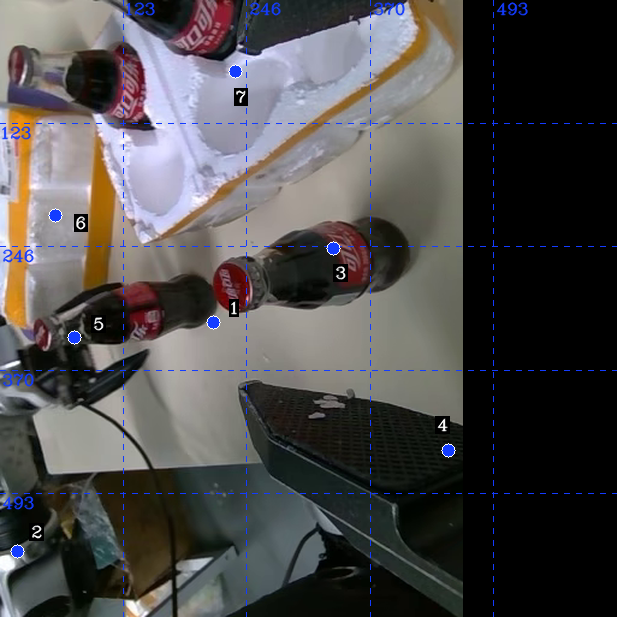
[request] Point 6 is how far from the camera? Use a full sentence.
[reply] The distance between the lens and point 6 is 50.5 centimetres.
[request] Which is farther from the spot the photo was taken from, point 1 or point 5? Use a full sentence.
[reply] Between point 5 and point 1, the one that lies farther from the camera is point 1.
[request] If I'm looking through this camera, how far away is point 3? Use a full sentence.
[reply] The distance from the camera to point 3 is 27.1 centimetres.
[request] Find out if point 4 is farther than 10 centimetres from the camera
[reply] no
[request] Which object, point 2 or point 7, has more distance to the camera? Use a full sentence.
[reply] Comparing point 7 and point 2, the more distant object is point 2.
